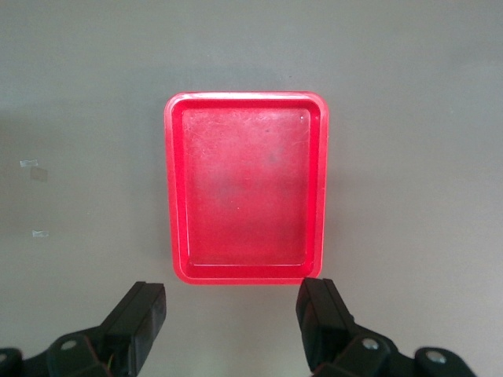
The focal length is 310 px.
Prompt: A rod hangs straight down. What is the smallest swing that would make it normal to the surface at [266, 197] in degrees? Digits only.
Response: 0

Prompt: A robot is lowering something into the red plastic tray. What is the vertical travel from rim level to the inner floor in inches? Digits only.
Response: 1.0

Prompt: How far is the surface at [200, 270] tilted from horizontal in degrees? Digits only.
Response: 64

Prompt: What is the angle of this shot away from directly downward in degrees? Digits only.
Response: 12

